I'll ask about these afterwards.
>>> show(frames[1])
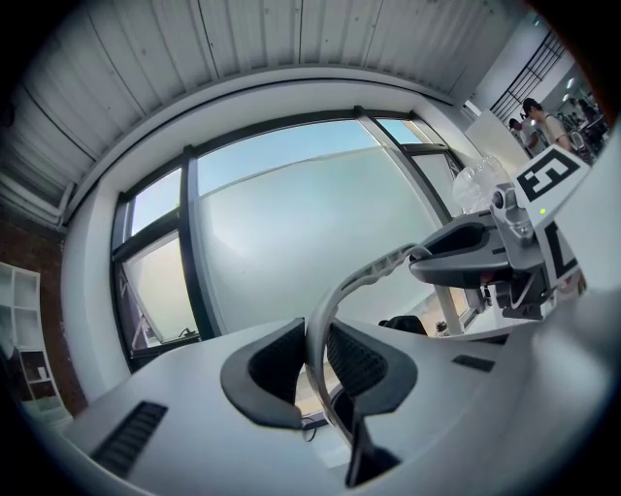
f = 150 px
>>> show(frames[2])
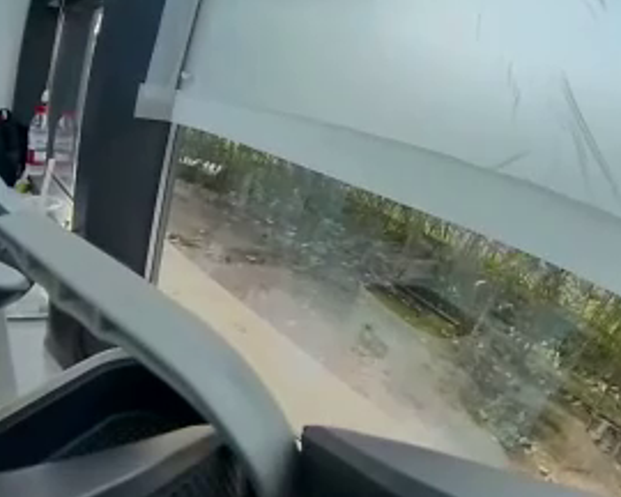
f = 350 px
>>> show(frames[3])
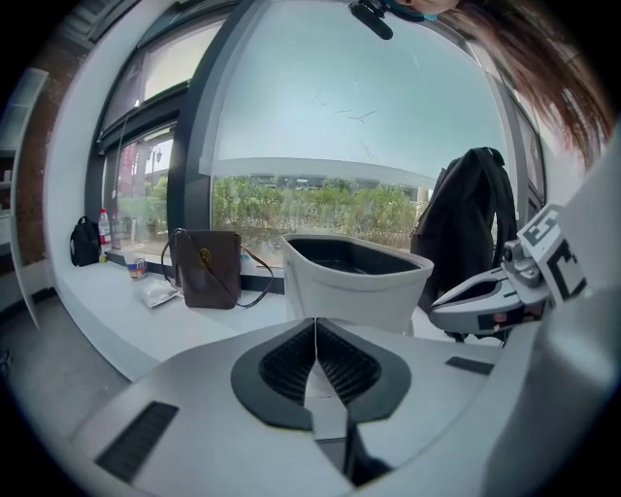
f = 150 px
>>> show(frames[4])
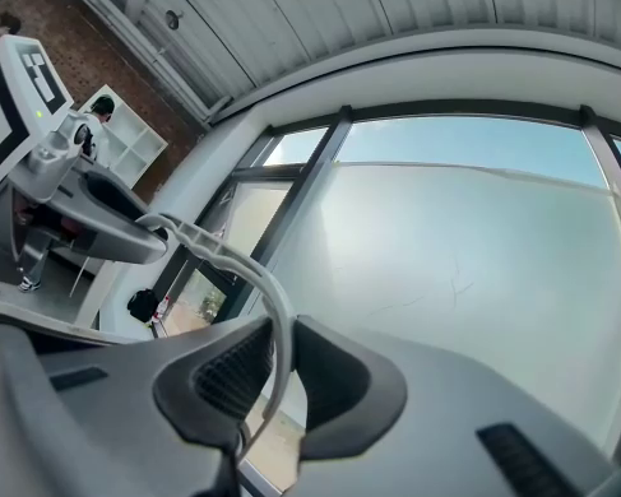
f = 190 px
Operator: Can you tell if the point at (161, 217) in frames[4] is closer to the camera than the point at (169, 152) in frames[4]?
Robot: Yes.
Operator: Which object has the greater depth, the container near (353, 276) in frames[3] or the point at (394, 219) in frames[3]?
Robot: point at (394, 219) in frames[3]
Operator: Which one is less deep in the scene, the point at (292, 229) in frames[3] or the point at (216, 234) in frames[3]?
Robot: point at (216, 234) in frames[3]
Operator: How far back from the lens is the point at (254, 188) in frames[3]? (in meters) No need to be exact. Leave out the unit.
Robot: 0.43
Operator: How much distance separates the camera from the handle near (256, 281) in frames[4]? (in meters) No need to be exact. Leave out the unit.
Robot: 0.11
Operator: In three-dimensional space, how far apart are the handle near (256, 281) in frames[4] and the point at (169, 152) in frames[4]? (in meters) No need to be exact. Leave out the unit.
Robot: 2.61
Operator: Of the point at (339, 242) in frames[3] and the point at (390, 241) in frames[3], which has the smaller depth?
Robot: point at (339, 242) in frames[3]
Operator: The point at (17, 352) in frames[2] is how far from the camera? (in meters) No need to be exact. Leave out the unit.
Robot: 0.40
